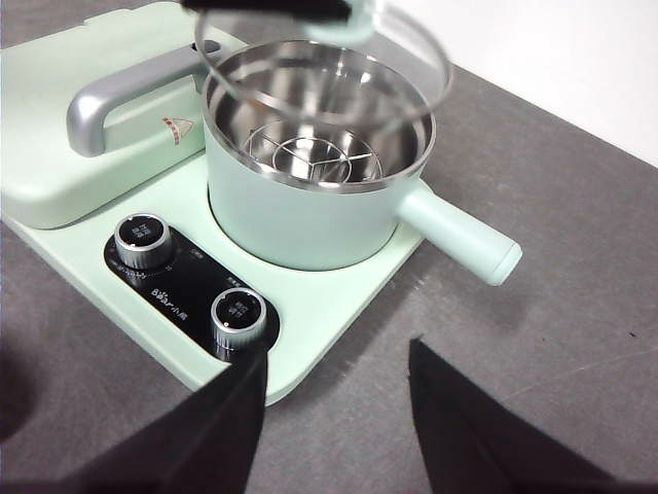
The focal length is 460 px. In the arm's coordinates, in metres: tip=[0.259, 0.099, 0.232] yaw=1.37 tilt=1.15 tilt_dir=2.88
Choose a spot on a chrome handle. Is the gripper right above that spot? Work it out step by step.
Chrome handle: at (115, 90)
Where the gripper would land: below the image
Offset right in the image ≈ -0.141 m
Offset up in the image ≈ 0.221 m
Image right, in the arm's axes = (cos(yaw), sin(yaw)) = (cos(1.37), sin(1.37)) = (0.199, 0.980)
Image up, in the arm's axes = (-sin(yaw), cos(yaw)) = (-0.980, 0.199)
Move = offset right × image right + offset up × image up = -0.141 × (0.199, 0.980) + 0.221 × (-0.980, 0.199) = (-0.245, -0.094) m
Goal = tip + move = (0.259, 0.099) + (-0.245, -0.094) = (0.014, 0.005) m
Length of the move = √((-0.245)² + (-0.094)²) = 0.262 m
Lined up (within 0.02 m)? 0.262 ≥ 0.02, so no
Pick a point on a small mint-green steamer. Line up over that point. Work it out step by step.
Small mint-green steamer: at (312, 196)
Where the gripper would land: below the image
Offset right in the image ≈ -0.007 m
Offset up in the image ≈ 0.145 m
Image right, in the arm's axes = (cos(yaw), sin(yaw)) = (cos(1.37), sin(1.37)) = (0.199, 0.980)
Image up, in the arm's axes = (-sin(yaw), cos(yaw)) = (-0.980, 0.199)
Move = offset right × image right + offset up × image up = -0.007 × (0.199, 0.980) + 0.145 × (-0.980, 0.199) = (-0.143, 0.022) m
Goal = tip + move = (0.259, 0.099) + (-0.143, 0.022) = (0.116, 0.121) m
Length of the move = √((-0.143)² + 0.022²) = 0.145 m
Lined up before moving (within 0.02 m)? 0.145 ≥ 0.02, so no
